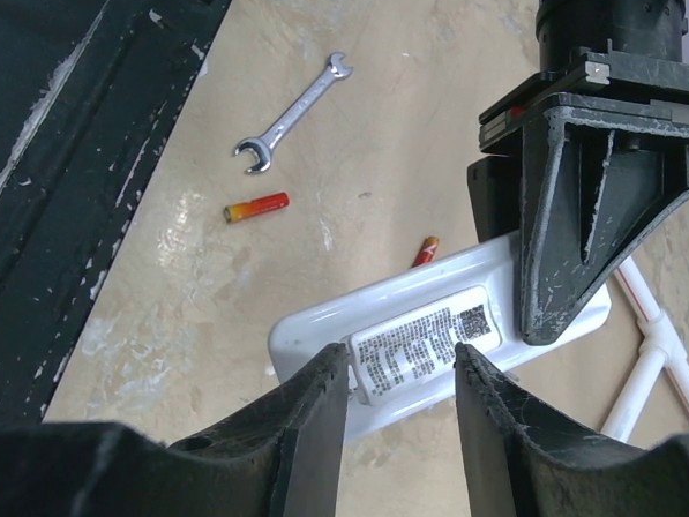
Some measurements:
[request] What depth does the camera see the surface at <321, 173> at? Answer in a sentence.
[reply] Along the camera's viewing axis, the surface at <321, 173> is 37.8 centimetres out.
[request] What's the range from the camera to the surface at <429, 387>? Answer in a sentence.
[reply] The depth of the surface at <429, 387> is 17.2 centimetres.
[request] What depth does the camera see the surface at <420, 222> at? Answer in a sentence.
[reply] In this image, the depth of the surface at <420, 222> is roughly 41.7 centimetres.
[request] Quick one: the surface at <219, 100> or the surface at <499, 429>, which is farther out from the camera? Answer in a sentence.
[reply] Given the surface at <499, 429> and the surface at <219, 100>, the farther one from the lens is the surface at <219, 100>.
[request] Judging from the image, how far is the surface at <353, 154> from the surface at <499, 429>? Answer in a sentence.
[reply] As the crow flies, the surface at <353, 154> to the surface at <499, 429> is 33.6 centimetres.
